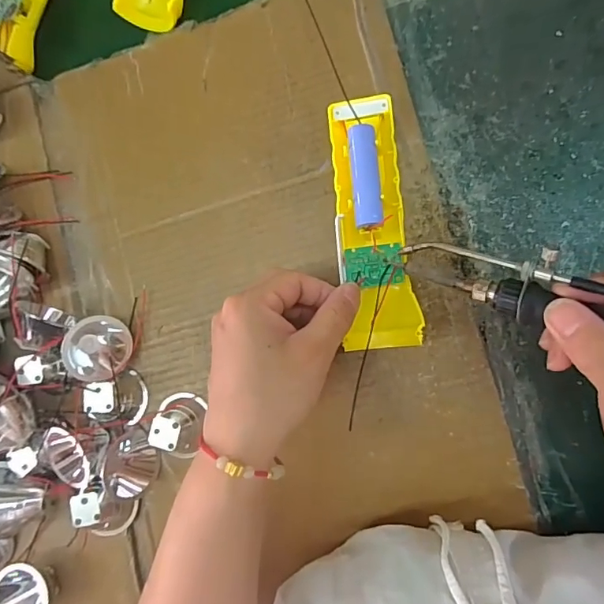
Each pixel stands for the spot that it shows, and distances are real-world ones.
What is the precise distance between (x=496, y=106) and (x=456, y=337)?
15.3 cm

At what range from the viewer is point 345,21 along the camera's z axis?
1.000ft

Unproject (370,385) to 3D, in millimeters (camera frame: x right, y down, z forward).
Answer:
(46, 55, 311)

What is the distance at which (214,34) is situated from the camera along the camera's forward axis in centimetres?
33.0

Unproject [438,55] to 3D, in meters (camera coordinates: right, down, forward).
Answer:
(0.091, -0.164, 0.298)

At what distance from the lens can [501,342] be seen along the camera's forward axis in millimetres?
296

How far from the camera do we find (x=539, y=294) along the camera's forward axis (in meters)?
0.219

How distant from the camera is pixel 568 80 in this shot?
276 mm

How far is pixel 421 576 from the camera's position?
9.21 inches

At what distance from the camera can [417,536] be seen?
26.2cm

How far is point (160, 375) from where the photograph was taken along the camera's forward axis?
34.6 cm

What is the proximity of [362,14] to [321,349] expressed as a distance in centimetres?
22.6

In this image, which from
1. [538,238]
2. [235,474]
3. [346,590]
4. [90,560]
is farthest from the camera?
[90,560]

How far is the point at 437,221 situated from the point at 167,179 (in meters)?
0.196

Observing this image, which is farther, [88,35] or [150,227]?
[88,35]

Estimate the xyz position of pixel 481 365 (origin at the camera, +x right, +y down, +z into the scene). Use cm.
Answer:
(11.5, 4.1, 29.3)

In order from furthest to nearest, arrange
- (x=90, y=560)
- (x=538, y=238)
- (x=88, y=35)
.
1. (x=88, y=35)
2. (x=90, y=560)
3. (x=538, y=238)

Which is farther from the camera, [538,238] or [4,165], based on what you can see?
[4,165]

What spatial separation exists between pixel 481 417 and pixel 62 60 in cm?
41.7

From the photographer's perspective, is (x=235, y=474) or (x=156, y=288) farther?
(x=156, y=288)

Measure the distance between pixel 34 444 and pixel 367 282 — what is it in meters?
0.250

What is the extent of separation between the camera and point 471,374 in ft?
0.965

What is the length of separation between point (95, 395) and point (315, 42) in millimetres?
279
